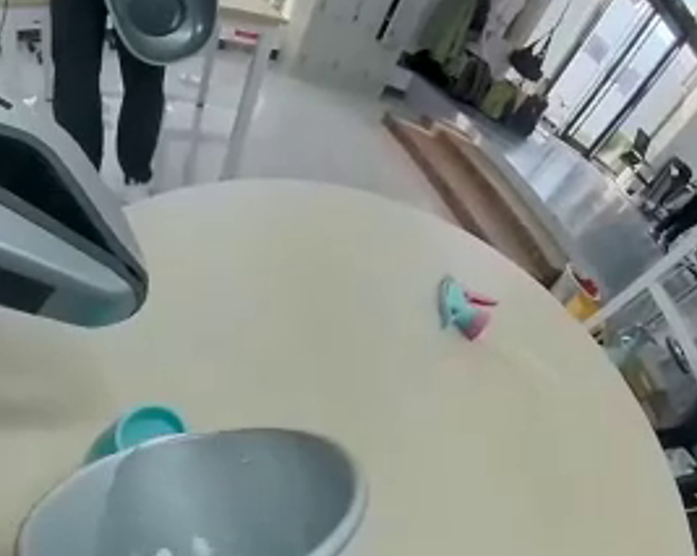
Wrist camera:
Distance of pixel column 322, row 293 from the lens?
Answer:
16.0 in
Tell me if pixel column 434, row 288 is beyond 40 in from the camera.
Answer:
No
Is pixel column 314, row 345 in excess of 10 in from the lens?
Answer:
Yes
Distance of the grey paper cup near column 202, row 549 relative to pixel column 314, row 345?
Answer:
10.9 in
